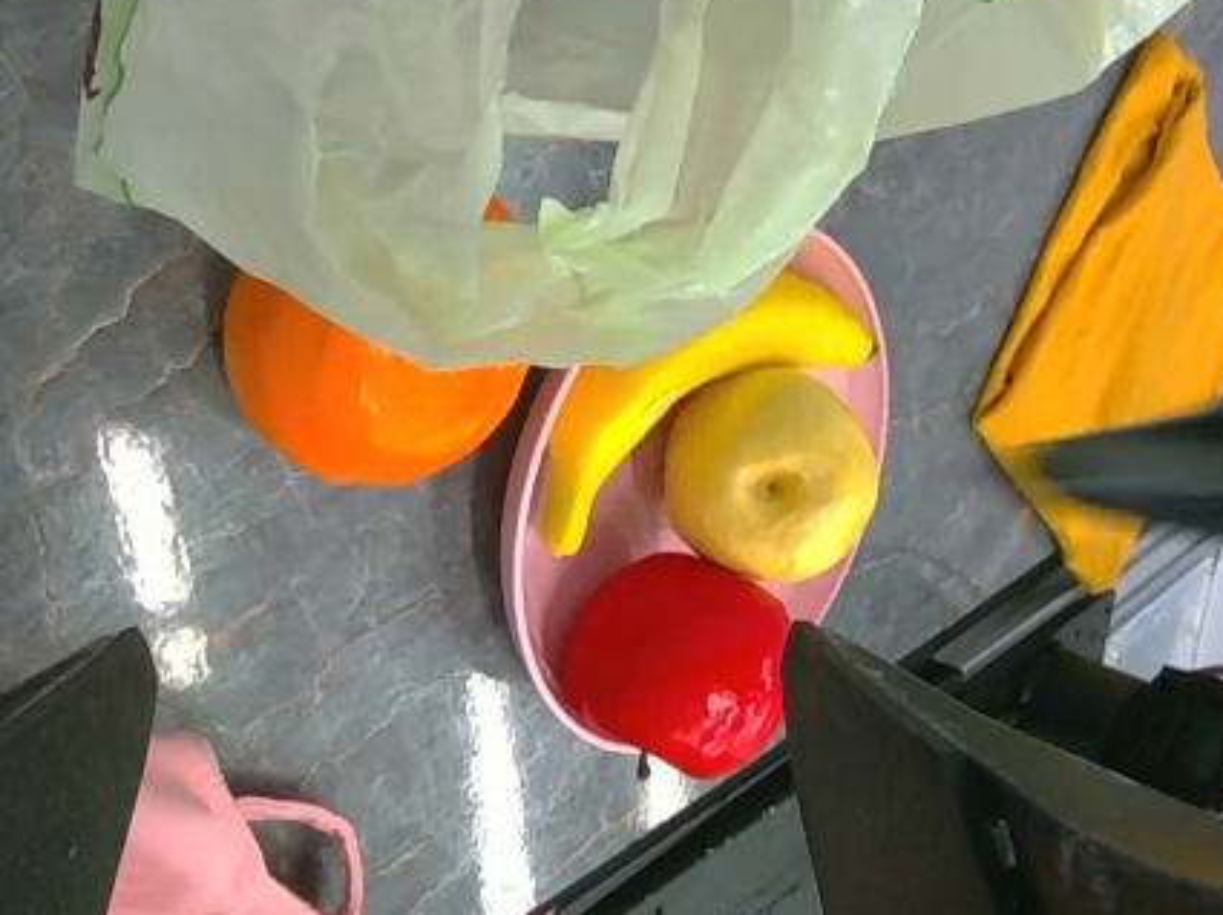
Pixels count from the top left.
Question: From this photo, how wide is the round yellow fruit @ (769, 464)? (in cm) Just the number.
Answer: 6.8

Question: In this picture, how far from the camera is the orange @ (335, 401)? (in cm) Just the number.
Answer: 27.0

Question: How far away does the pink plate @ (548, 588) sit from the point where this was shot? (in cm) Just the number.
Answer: 38.5

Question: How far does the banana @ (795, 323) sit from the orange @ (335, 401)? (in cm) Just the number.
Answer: 18.3

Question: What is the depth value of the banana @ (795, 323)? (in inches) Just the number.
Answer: 14.9

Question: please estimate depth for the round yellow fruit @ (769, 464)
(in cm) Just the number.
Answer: 35.8

